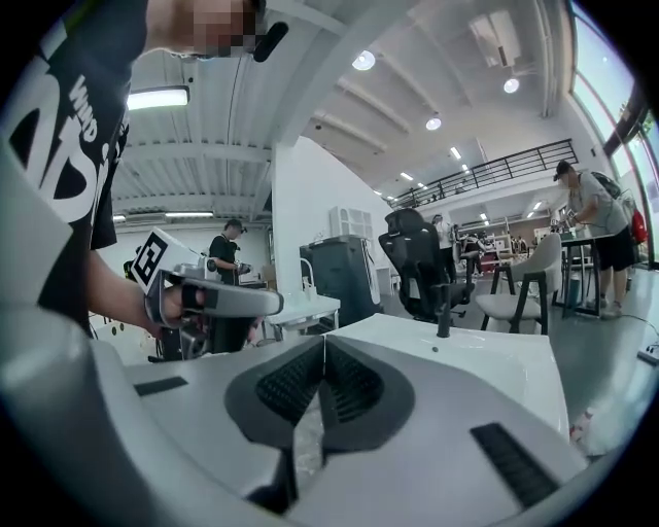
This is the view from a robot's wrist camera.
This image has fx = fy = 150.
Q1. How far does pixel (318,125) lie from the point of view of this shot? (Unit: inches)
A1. approx. 162.0 in

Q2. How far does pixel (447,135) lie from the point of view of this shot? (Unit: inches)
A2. approx. 139.8 in

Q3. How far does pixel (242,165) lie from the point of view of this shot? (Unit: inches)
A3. approx. 86.8 in

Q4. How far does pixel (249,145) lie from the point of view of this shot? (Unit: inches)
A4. approx. 70.6 in

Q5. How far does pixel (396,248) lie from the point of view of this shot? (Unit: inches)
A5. approx. 41.8 in

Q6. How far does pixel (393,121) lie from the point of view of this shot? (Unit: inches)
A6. approx. 155.1 in

